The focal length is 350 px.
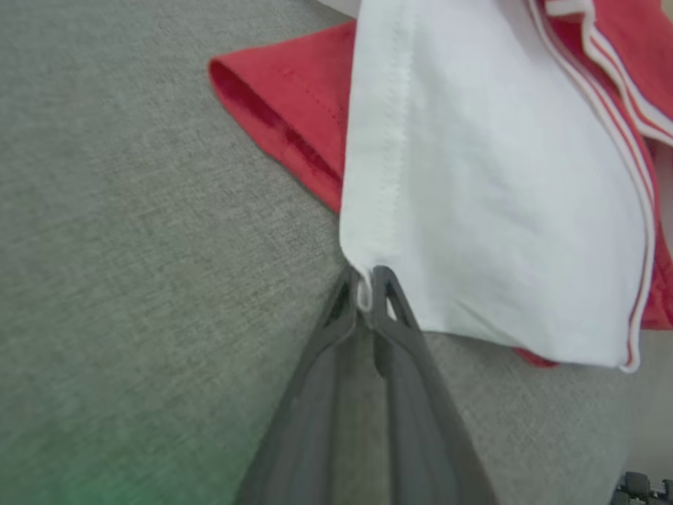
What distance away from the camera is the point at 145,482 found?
2.82 inches

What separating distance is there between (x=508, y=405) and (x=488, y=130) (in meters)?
0.086

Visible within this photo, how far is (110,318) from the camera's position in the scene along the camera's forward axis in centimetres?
8.3

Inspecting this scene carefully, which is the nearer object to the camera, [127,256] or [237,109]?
[127,256]

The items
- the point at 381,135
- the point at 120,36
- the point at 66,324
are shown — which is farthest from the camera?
the point at 120,36

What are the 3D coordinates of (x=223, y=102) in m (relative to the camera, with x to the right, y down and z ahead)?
(-0.039, -0.052, 0.118)

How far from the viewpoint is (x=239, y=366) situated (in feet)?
0.283

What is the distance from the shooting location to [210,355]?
0.280 feet

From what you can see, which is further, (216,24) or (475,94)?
(216,24)

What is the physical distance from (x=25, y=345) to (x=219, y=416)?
0.145 ft

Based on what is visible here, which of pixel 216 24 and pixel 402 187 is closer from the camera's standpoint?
pixel 402 187

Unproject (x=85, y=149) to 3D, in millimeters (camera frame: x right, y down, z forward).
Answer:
(-72, -29, 99)

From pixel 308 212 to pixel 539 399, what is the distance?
10.0cm

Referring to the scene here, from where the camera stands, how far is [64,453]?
0.070 m

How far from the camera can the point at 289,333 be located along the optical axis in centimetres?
9.3

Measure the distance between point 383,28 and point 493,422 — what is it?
0.410 ft

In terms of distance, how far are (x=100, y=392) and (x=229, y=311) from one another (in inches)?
1.24

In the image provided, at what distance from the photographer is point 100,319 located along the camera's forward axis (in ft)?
0.270

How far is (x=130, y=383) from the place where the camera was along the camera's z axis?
7.8 centimetres

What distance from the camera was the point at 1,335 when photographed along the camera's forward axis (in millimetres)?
75

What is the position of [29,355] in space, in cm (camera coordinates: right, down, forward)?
(-6.6, 2.2, 7.5)

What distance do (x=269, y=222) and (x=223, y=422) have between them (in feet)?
0.179

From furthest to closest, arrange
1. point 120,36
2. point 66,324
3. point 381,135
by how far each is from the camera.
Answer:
point 120,36 > point 381,135 > point 66,324
